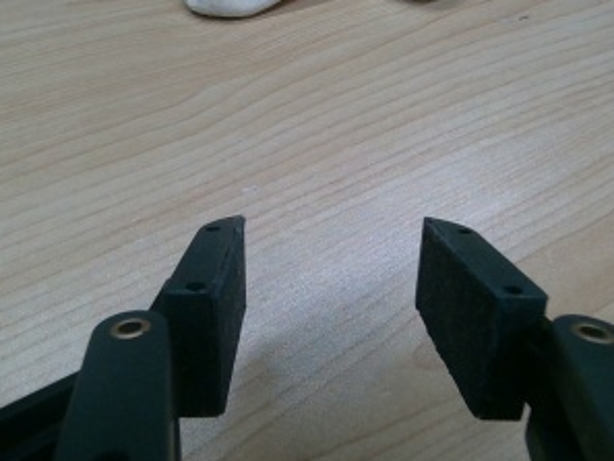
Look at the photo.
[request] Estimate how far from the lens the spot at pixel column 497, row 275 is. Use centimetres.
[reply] It's roughly 7.6 centimetres from the lens.
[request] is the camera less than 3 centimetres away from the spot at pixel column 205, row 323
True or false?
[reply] false
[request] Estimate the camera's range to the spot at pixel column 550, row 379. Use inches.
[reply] 2.6 inches from the camera.
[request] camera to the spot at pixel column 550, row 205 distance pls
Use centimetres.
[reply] Approximately 15.2 centimetres.
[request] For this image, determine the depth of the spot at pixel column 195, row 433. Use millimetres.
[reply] The camera is 111 millimetres from the spot at pixel column 195, row 433.
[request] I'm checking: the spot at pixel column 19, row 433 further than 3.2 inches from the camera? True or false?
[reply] false
